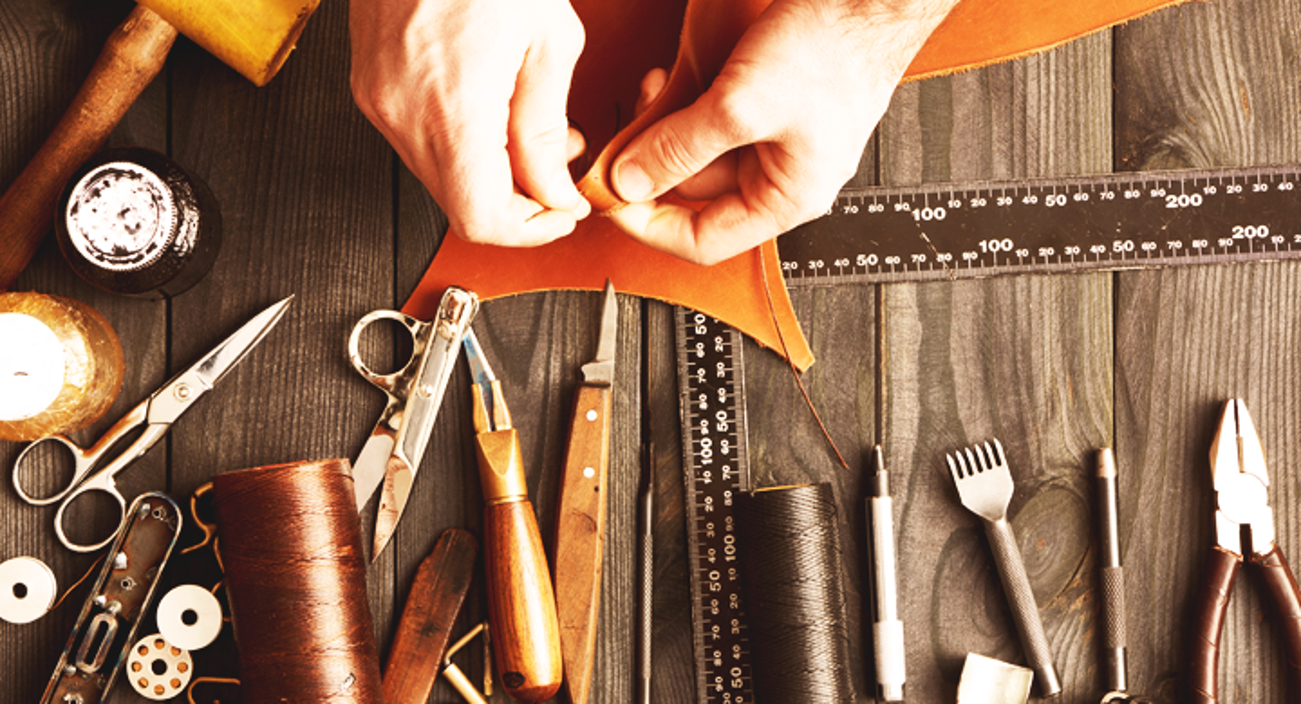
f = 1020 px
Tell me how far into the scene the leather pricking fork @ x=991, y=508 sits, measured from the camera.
39.7 cm.
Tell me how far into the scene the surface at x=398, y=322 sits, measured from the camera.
40.5 cm.
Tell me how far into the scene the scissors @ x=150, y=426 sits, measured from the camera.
39.3 cm.
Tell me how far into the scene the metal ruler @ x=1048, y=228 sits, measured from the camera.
40.3 cm.
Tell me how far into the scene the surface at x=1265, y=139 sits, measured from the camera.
40.7 cm.
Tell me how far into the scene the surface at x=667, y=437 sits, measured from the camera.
40.7 cm.
